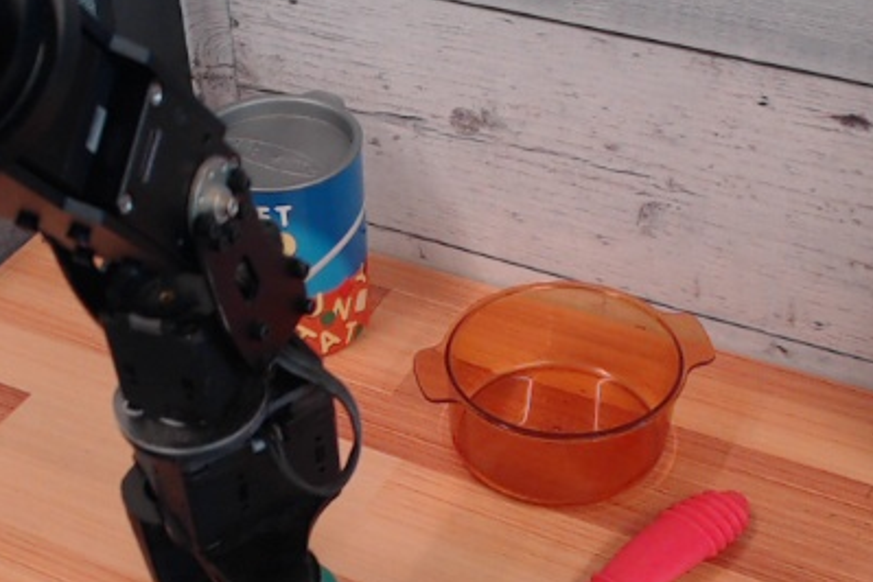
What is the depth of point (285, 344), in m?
0.34
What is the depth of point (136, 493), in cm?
40.2
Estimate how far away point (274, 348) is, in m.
0.33
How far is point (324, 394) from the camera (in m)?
0.35
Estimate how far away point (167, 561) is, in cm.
42.2
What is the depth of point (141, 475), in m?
0.41
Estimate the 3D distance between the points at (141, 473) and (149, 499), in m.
0.009
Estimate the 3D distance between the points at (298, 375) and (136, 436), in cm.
4.6
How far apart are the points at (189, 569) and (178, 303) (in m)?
0.14
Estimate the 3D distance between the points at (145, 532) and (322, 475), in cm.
6.9
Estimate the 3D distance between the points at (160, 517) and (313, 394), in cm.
8.2
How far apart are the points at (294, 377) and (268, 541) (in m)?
0.05
